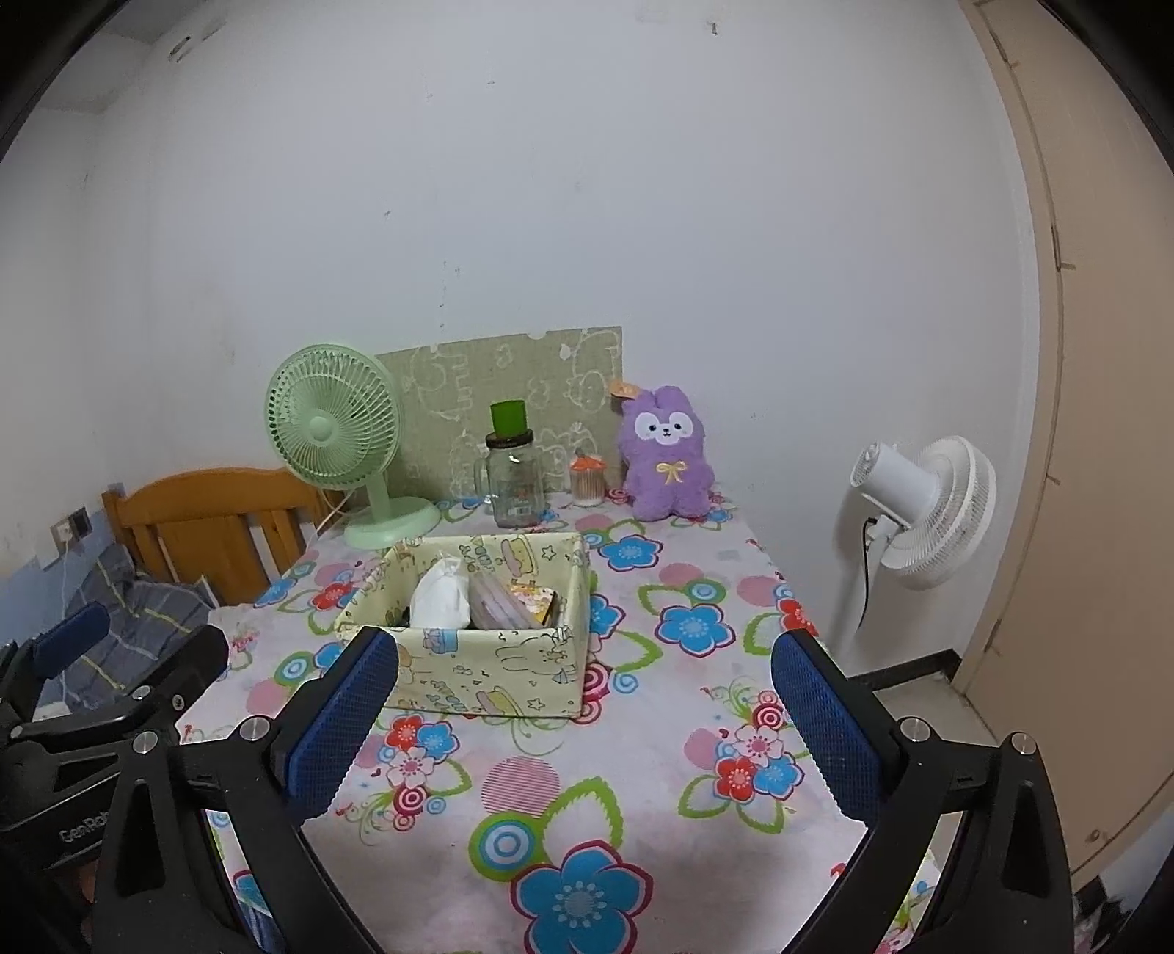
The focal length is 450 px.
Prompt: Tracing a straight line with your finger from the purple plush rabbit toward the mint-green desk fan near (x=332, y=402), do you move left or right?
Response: left

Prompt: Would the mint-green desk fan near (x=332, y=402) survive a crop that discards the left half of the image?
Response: no

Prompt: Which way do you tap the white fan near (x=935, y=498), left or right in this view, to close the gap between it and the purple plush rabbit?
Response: left

